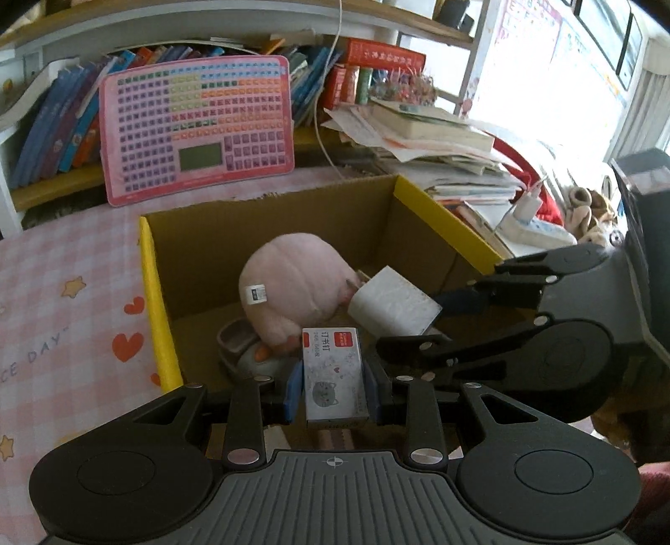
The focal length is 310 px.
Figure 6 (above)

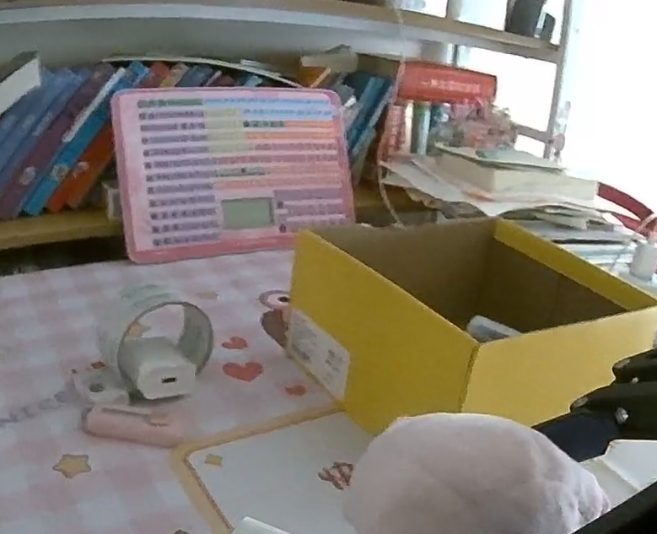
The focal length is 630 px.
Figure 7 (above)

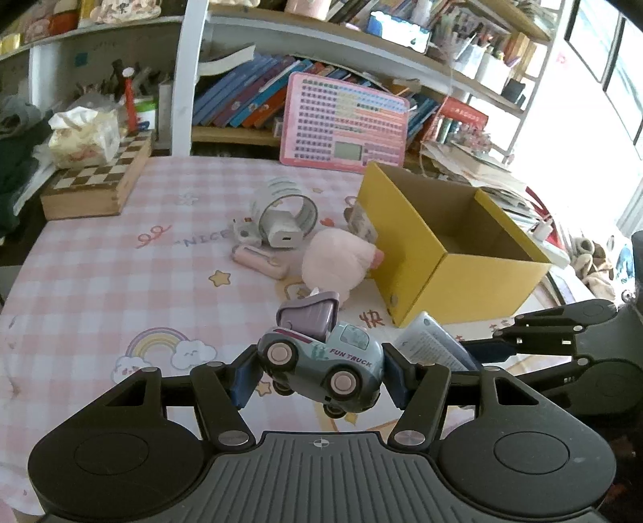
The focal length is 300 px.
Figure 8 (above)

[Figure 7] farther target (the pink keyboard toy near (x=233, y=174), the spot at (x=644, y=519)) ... the pink keyboard toy near (x=233, y=174)
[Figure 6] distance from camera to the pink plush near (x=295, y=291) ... 19.7 centimeters
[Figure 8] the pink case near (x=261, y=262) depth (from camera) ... 35.5 centimeters
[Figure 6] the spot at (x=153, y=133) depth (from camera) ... 36.8 centimeters
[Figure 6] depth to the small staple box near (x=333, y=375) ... 14.6 centimeters
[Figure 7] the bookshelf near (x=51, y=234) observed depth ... 71.1 centimeters
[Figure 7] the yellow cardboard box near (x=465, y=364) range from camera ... 36.4 centimeters
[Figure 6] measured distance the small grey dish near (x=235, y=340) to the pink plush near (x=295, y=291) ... 6.5 centimeters
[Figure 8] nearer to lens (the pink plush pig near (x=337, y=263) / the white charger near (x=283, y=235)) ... the pink plush pig
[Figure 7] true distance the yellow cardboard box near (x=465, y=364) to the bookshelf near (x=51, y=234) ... 54.8 centimeters
